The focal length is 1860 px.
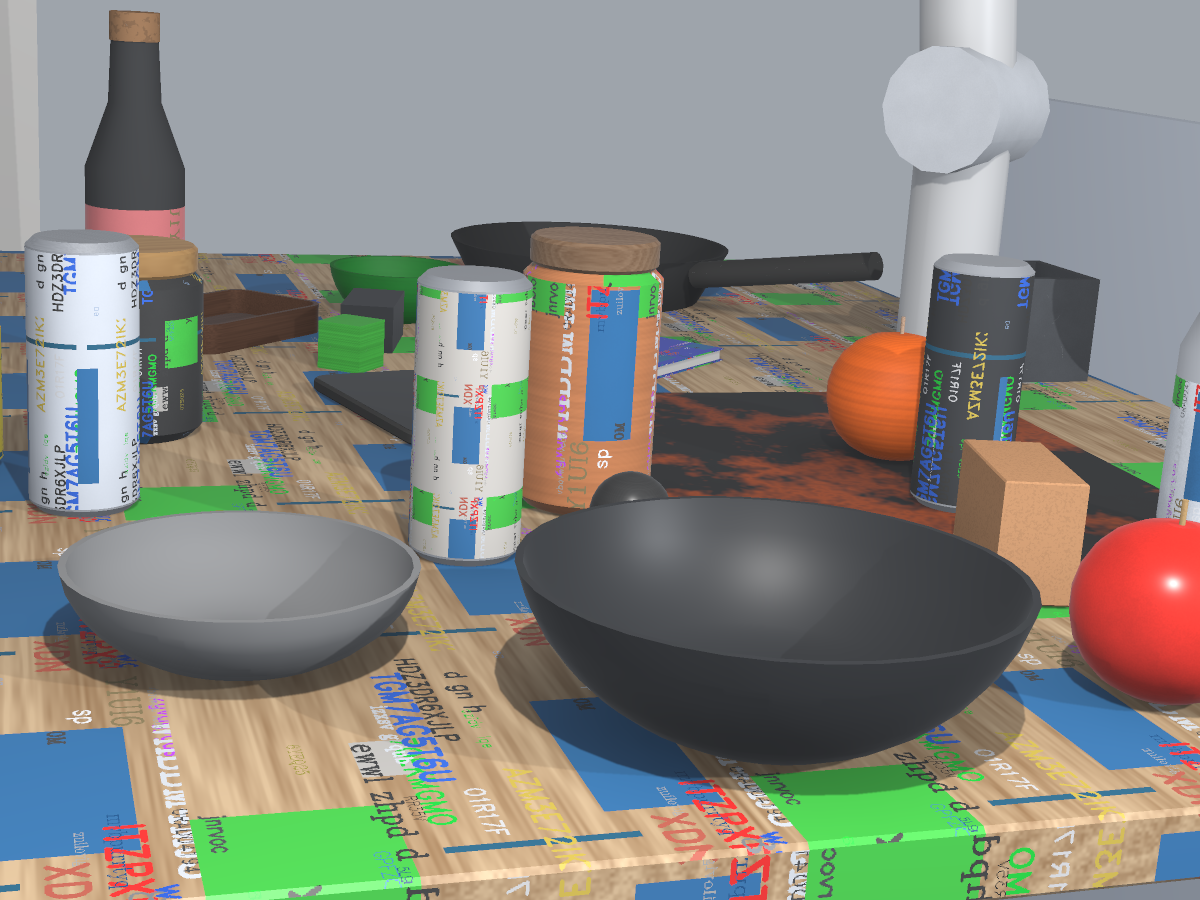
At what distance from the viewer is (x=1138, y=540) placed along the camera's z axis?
0.731 metres

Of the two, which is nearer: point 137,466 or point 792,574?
point 792,574

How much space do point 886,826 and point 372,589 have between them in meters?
0.250

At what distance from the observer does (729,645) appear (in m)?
0.760

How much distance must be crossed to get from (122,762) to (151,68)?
59.9 cm

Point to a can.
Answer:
(82, 371)

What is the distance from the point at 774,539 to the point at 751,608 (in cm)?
3.2

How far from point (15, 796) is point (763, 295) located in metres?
1.131

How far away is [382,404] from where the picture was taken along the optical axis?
1.126 meters

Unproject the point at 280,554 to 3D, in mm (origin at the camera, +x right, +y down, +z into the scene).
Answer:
(-137, 45, 796)

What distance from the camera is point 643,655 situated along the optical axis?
617 millimetres

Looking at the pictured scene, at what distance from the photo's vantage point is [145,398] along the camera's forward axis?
1028 millimetres

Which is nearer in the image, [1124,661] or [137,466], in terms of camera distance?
[1124,661]

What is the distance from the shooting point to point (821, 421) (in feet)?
3.897

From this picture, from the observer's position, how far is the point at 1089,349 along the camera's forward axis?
1363 millimetres

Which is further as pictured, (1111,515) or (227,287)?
(227,287)

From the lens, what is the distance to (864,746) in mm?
639

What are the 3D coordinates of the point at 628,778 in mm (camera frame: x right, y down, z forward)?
(10, 115, 648)
